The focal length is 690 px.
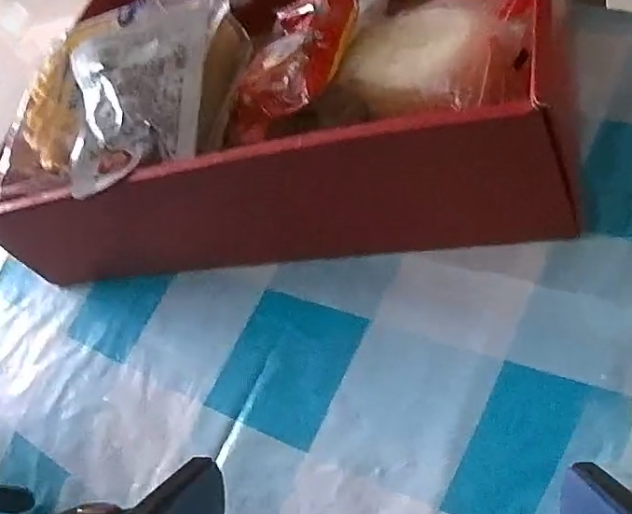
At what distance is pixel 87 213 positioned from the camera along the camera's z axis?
29.4 cm

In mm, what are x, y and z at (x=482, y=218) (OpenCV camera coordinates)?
(59, -14, 242)

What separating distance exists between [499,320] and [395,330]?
0.039 meters

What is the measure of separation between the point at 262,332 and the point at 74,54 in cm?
15.7

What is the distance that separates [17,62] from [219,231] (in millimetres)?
1360

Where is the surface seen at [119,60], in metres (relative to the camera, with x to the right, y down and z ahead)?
(-0.087, -0.086, 0.289)

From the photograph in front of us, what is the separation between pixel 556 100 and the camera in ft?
0.657

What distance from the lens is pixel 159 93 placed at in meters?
0.275

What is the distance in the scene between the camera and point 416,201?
24.1 centimetres

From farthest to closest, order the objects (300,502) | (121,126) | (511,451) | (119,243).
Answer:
(119,243), (121,126), (300,502), (511,451)

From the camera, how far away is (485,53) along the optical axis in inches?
9.56

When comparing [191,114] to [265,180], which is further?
[191,114]

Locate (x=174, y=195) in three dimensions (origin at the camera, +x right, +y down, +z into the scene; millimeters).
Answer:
(-55, -24, 269)

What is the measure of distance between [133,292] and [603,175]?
0.728ft

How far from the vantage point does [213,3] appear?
0.346 metres

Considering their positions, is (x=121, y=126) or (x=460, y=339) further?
(x=121, y=126)

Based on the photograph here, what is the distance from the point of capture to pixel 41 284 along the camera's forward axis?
381 mm

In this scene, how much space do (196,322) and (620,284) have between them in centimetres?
17.9

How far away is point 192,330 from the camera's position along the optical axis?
0.995 ft

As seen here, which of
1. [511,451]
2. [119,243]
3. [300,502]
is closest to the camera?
[511,451]

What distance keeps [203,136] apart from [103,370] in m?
0.119

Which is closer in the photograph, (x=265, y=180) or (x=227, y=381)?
(x=265, y=180)

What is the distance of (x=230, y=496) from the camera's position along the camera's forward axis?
25.1 centimetres
